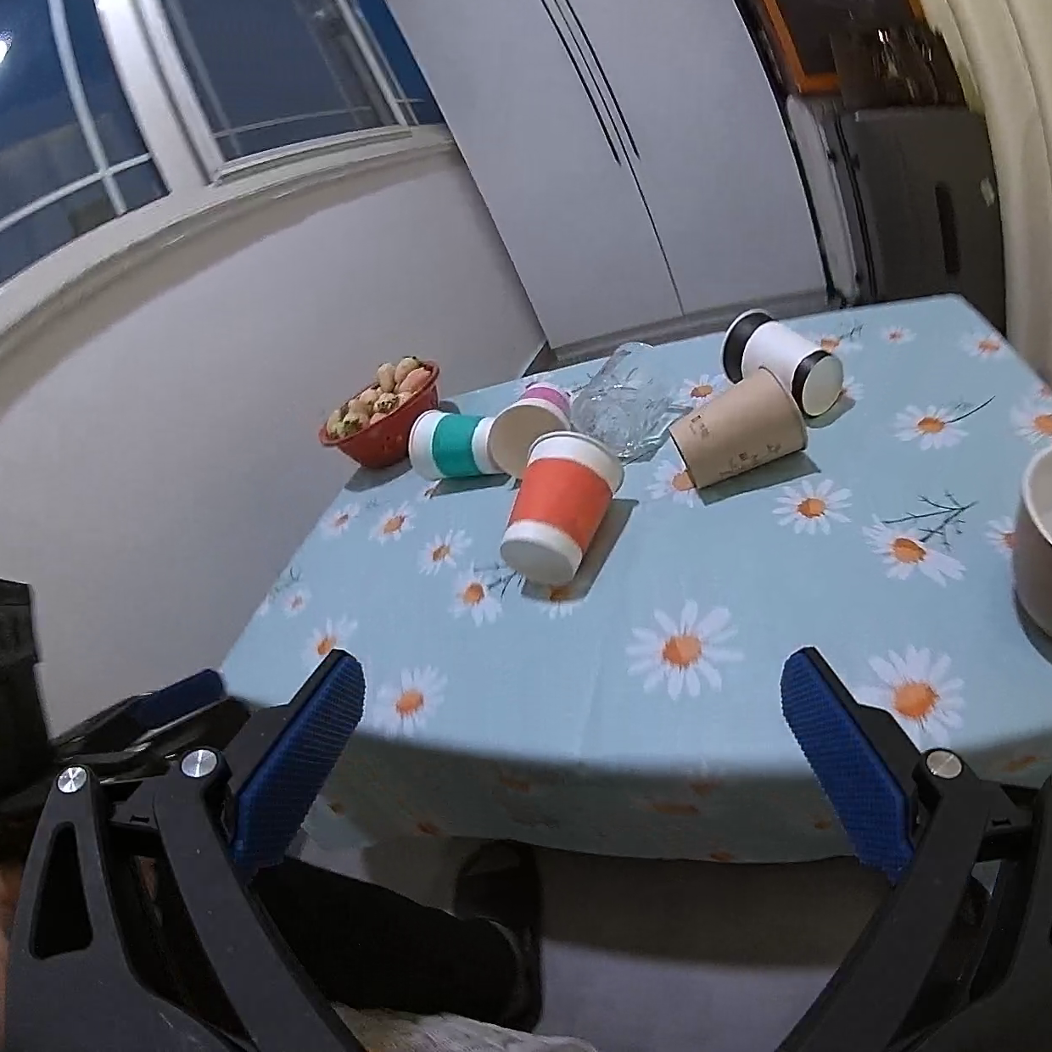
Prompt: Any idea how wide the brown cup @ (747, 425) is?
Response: About 5.7 centimetres

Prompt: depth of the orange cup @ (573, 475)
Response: About 35.9 centimetres

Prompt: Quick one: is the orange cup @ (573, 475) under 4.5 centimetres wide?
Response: No

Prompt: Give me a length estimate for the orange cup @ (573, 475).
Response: About 10.8 centimetres

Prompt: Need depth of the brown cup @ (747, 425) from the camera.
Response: About 34.0 centimetres

